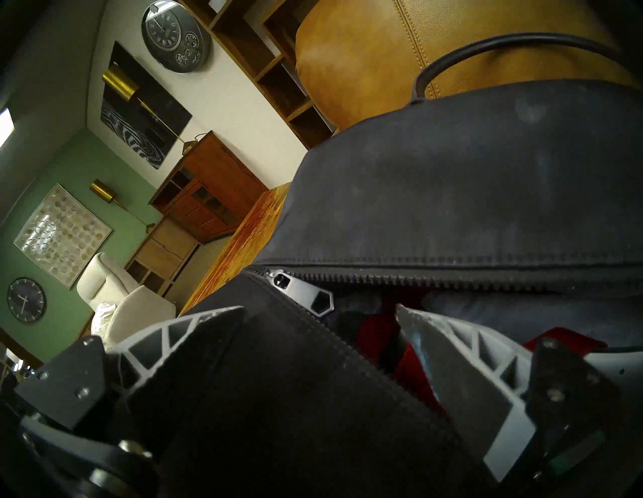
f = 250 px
estimated depth of point 300,30 = 0.447 meters
direct distance point 226,151–point 300,30 = 2.083 meters
point 346,5 depth (from camera) = 0.336 meters
